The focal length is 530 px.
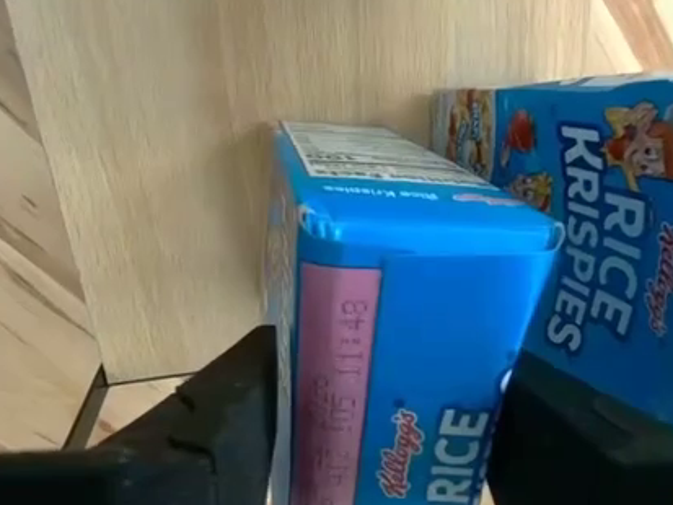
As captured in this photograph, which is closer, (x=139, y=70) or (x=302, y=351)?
(x=302, y=351)

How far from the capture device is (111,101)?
0.17 m

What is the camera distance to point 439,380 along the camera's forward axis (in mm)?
79

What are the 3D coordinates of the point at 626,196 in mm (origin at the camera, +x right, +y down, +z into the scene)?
(58, -11, 107)

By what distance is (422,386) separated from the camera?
0.08 meters

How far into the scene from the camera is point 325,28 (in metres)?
0.17

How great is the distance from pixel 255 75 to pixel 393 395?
0.13 meters

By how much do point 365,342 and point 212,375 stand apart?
2.4cm

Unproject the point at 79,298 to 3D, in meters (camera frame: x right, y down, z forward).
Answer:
(-0.118, 0.021, 0.240)

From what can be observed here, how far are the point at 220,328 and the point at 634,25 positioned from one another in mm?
222

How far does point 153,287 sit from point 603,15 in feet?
0.72

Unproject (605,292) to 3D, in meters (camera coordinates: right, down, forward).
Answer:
(0.059, 0.009, 0.115)

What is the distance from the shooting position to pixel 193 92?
0.17 meters

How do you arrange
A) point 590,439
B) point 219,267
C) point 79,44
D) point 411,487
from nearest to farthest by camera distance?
point 590,439 < point 411,487 < point 79,44 < point 219,267

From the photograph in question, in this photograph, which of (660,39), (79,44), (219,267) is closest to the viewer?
(79,44)

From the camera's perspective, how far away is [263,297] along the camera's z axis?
0.666ft

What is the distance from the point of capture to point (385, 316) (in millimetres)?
75

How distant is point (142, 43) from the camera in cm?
16.8

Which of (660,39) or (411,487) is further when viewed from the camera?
(660,39)

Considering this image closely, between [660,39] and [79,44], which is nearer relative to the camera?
[79,44]

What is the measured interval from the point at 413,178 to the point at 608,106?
4.7cm

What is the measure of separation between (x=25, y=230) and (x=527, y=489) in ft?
0.74

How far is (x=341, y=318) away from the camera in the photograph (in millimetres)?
75
